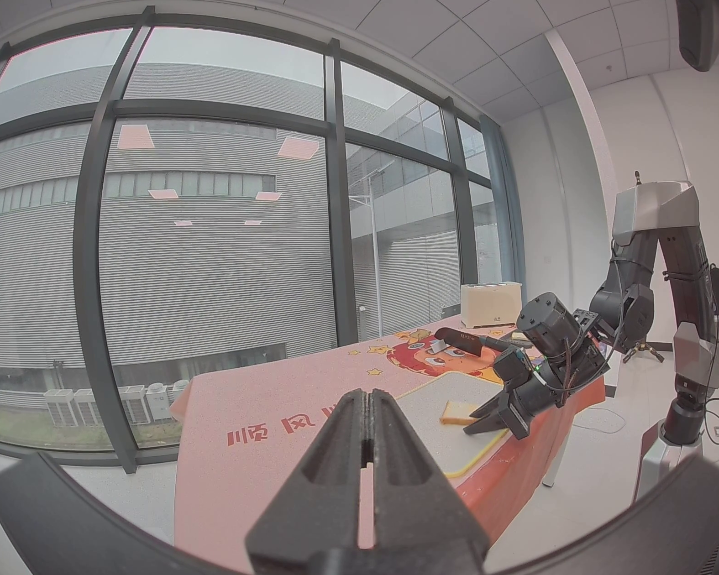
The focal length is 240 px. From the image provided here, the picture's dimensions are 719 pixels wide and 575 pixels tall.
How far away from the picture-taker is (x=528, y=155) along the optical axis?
90.32 inches

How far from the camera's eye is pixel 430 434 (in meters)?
0.319

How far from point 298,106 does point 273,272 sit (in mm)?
1174

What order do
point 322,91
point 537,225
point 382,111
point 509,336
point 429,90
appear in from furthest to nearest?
point 537,225
point 429,90
point 382,111
point 322,91
point 509,336

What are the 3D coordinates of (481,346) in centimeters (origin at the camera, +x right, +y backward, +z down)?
(31.8, -58.0, 15.6)

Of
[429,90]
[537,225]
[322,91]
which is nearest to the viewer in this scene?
[322,91]

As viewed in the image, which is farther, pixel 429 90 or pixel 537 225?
pixel 537 225

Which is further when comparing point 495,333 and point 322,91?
point 322,91

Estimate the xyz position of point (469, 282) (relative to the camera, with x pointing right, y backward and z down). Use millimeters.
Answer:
(1099, -2256, -44)

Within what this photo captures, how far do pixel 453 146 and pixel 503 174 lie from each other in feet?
2.441

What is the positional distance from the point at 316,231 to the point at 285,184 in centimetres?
35.9

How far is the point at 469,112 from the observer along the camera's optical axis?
2.325 m

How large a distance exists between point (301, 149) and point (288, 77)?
0.610 m

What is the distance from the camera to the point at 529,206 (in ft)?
7.885

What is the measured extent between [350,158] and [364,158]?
125mm

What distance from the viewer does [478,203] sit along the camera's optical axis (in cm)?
241.4

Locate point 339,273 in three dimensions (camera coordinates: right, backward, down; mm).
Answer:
(-124, -1511, -87)

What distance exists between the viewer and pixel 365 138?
159.0 cm

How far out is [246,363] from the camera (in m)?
1.264

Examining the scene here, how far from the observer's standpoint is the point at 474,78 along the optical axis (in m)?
1.785

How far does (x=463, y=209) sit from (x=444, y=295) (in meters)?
0.901

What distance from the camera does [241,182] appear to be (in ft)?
4.008
